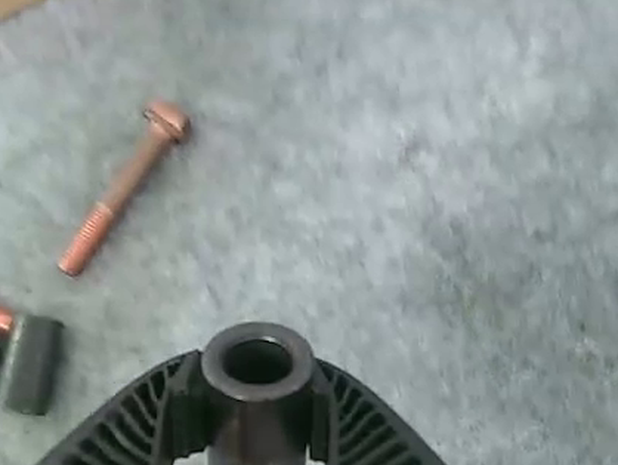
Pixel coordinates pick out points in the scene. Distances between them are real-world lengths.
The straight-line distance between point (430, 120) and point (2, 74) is 18.7 centimeters.
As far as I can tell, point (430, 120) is 24.3 centimeters from the camera.
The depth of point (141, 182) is 25.6 centimeters.
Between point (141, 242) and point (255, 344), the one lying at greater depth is point (141, 242).
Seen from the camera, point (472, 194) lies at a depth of 23.1 centimeters.
